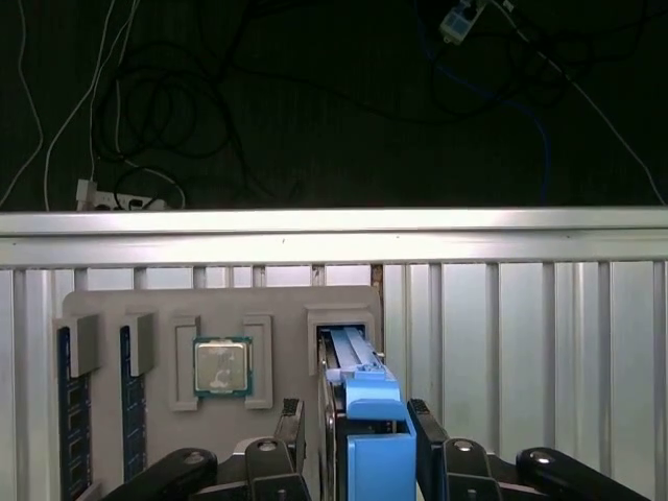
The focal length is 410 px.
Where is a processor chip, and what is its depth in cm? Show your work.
Location: (221, 359)
Edges: (222, 339), (222, 395)
Apparent size = 395 - 339 = 56 px
Real size ≈ 3.5 cm
Depth = focal length × real size / apparent size = 410 × 3.5 / 56 = 25.6 cm
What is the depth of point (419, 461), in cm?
12.7
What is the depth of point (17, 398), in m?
0.271
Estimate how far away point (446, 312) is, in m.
0.280
